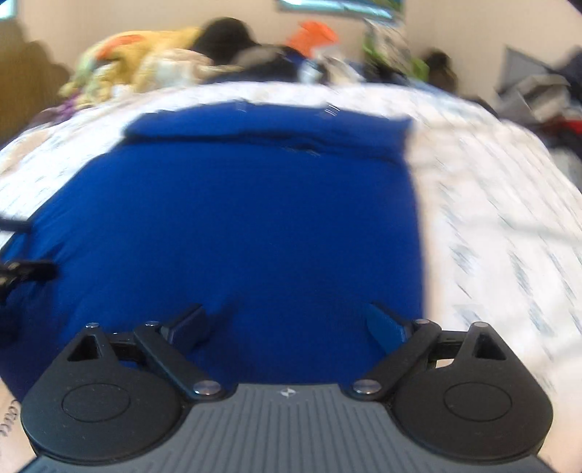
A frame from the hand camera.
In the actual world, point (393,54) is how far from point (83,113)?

about 2303mm

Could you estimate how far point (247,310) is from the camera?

about 147mm

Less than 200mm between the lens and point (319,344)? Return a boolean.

true

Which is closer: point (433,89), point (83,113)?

point (83,113)

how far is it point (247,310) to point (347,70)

about 868mm

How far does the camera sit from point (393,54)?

about 1797mm

